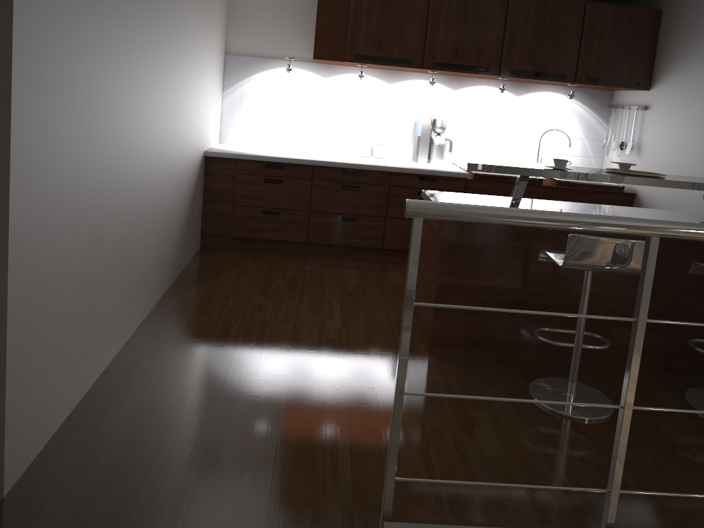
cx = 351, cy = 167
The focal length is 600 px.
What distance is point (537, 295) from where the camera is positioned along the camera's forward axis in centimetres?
323

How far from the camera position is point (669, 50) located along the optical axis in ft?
15.1

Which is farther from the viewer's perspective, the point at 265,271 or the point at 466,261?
the point at 265,271

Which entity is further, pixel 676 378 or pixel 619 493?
pixel 676 378

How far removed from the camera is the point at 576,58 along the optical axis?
188 inches

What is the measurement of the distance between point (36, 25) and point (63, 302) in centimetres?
102

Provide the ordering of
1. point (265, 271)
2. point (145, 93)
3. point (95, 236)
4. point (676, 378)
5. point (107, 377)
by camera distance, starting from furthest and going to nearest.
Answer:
point (265, 271) > point (676, 378) > point (145, 93) > point (107, 377) > point (95, 236)

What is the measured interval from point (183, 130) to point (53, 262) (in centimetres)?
190

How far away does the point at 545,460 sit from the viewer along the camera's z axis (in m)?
2.37

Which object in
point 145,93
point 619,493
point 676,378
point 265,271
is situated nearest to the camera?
point 619,493

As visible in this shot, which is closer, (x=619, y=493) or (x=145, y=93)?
(x=619, y=493)

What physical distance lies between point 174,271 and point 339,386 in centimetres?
170

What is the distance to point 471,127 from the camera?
5441mm

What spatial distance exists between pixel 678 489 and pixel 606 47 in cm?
341

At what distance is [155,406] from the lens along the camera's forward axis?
2.49 metres

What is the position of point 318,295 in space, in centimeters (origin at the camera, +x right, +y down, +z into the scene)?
(-22, 85, 402)

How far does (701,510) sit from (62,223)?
2.50m

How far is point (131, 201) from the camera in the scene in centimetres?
296

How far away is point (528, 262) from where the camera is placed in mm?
3206

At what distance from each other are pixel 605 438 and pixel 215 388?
1698 mm

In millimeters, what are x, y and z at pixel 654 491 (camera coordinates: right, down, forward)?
(1120, 1199, 2232)

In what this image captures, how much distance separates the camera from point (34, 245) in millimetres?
1960

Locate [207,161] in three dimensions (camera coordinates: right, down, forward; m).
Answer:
(-1.14, -0.05, 4.77)
